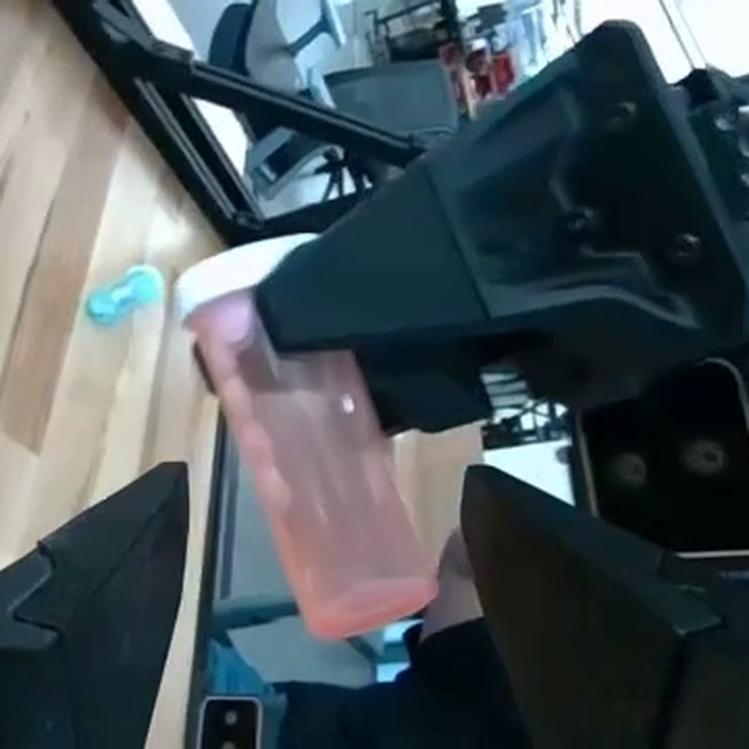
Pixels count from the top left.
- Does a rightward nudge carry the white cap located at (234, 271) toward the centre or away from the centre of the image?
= toward the centre
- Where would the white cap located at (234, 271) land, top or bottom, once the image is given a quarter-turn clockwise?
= top
